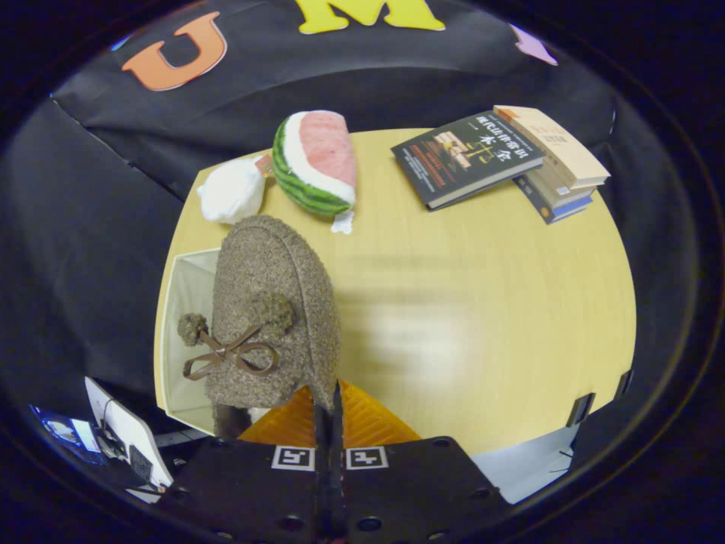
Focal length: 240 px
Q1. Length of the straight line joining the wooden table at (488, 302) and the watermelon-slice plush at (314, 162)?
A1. 38.1 cm

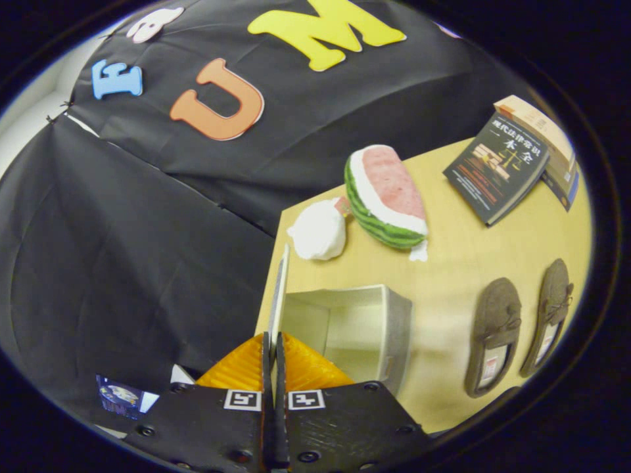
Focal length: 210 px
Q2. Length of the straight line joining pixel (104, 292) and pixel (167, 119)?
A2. 82.6 cm

